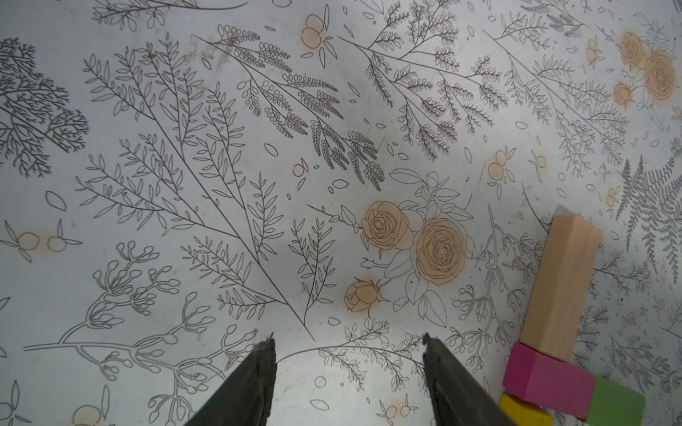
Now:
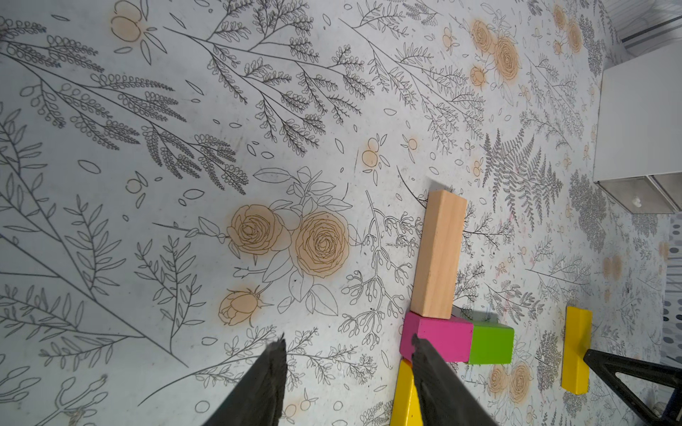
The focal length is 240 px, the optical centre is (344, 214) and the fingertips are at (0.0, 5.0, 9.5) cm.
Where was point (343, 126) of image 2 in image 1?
[474, 135]
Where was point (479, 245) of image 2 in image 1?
[605, 286]
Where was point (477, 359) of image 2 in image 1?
[596, 420]
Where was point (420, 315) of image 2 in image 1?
[535, 350]
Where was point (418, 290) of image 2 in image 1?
[532, 321]
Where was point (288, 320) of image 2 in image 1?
[400, 320]
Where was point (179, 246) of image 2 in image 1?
[323, 229]
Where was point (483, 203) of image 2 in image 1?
[614, 238]
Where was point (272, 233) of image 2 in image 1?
[397, 231]
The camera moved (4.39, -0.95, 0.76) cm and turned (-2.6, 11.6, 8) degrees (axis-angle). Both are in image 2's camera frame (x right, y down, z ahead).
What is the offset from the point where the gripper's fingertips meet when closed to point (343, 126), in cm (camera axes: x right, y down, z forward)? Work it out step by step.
Match in image 1: (474, 135)
Lens distortion: small
Without the rotation = (474, 135) rotated by (2.6, -11.6, -8) degrees = (407, 116)
Disparity in x = 407 - 343 = 64 px
Pixels from centre = 407 - 344 = 63 px
Depth = (focal length * move right - pixels from centre * move ahead) / disparity = (240 * 4.39 - 63 * 0.76) / 64 = (1053.6 - 47.88) / 64 = 1005.72 / 64 = 15.7 cm
Right of the camera ~ 0.0 cm
Down from the camera ~ -5.4 cm
Offset = (right, down, depth) - fingertips = (0.0, -5.4, 15.7) - (0.0, 5.0, 9.5) = (0.0, -10.4, 6.2) cm
Would closing now pinch that exact spot? no
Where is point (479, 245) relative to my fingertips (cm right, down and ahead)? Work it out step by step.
Match in image 1: (605, 286)
Lens distortion: small
Without the rotation = (605, 286) rotated by (2.6, -11.6, -8) degrees = (521, 236)
Disparity in x = 521 - 479 = 42 px
Pixels from centre = 521 - 344 = 177 px
Depth = (focal length * move right - pixels from centre * move ahead) / disparity = (240 * 4.39 - 177 * 0.76) / 42 = (1053.6 - 134.52) / 42 = 919.08 / 42 = 21.9 cm
Right of the camera = (x - centre x) * depth / focal length = (479 - 344) * 21.9 / 240 = 12.3 cm
Down from the camera = (y - centre y) * depth / focal length = (245 - 214) * 21.9 / 240 = 2.8 cm
Offset = (right, down, depth) - fingertips = (12.3, 2.8, 21.9) - (0.0, 5.0, 9.5) = (12.3, -2.2, 12.4) cm
Would closing now pinch that exact spot? no
